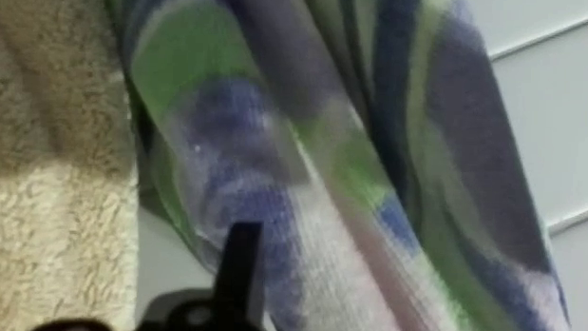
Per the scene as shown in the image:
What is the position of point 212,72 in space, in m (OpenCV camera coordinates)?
(-0.020, -0.023, 0.176)

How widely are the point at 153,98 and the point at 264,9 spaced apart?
0.037 metres

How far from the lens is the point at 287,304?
0.167 metres

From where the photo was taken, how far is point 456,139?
0.161m

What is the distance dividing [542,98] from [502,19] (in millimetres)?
40

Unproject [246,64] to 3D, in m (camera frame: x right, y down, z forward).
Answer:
(-0.012, -0.026, 0.177)

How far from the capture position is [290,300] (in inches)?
6.56

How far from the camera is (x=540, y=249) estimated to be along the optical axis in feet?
0.524

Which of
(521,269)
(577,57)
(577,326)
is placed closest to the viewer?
(521,269)

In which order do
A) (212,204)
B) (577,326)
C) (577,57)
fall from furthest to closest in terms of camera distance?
(577,57) > (577,326) > (212,204)

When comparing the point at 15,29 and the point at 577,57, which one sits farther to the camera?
the point at 577,57

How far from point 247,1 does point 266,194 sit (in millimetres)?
52

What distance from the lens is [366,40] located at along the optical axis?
0.173m

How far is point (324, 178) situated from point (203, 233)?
0.130ft

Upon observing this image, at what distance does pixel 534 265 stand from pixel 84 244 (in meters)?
0.115

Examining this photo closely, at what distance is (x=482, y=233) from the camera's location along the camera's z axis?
15.8 cm

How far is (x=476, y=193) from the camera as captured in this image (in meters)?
0.159

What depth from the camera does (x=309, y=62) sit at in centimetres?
17.5

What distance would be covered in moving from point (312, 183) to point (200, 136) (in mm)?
30

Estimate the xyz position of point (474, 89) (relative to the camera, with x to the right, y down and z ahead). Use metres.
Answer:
(0.043, -0.018, 0.164)

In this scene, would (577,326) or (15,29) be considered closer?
(15,29)

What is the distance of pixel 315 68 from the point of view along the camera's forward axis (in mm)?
175

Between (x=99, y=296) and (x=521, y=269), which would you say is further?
(x=99, y=296)
